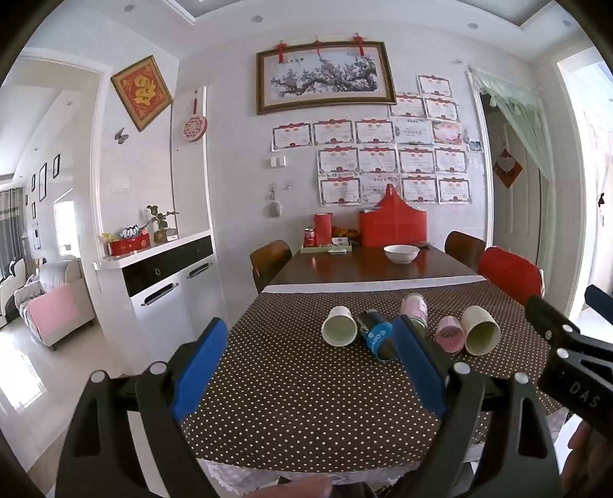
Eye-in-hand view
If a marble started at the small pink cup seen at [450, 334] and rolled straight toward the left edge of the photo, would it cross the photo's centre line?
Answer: yes
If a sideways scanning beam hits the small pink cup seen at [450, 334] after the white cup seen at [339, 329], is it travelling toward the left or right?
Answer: right
